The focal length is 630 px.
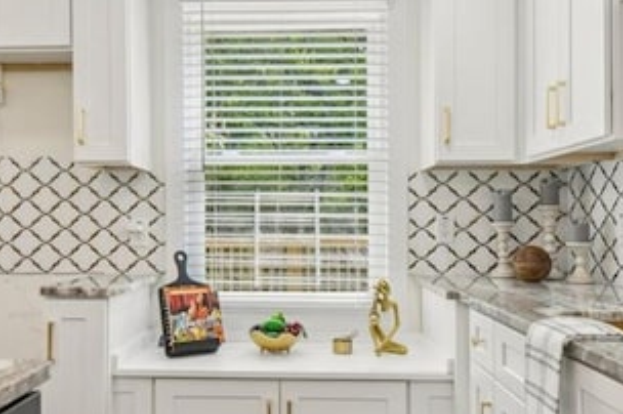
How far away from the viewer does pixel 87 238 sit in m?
2.97

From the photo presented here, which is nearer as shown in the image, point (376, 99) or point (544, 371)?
point (544, 371)

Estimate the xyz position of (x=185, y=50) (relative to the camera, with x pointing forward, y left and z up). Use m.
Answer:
(3.07, 0.61, 0.76)

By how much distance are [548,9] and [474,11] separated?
1.17ft

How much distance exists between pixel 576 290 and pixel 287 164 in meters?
1.40

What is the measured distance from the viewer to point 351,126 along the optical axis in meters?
3.07

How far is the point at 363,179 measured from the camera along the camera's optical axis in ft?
10.1

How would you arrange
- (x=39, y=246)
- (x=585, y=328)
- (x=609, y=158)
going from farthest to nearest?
1. (x=39, y=246)
2. (x=609, y=158)
3. (x=585, y=328)

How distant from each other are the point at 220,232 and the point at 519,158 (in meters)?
1.40

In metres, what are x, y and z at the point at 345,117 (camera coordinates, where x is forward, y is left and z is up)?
(3.07, -0.16, 0.42)

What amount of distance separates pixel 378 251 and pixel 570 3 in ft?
4.45

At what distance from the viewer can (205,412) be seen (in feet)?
7.80

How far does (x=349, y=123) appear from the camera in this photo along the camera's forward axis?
10.1 feet

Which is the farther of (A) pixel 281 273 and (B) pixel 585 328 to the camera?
(A) pixel 281 273

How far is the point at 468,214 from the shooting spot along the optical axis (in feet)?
9.77

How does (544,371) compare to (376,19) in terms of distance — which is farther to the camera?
(376,19)

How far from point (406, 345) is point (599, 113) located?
1298 mm

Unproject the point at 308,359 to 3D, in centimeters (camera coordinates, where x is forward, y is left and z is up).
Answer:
(257, 2, -63)

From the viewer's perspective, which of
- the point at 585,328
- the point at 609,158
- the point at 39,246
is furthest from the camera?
the point at 39,246

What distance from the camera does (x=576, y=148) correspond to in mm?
2177

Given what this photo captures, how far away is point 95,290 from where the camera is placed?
2364mm

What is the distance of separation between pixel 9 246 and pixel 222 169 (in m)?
1.09

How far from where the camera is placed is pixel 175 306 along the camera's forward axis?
259 cm
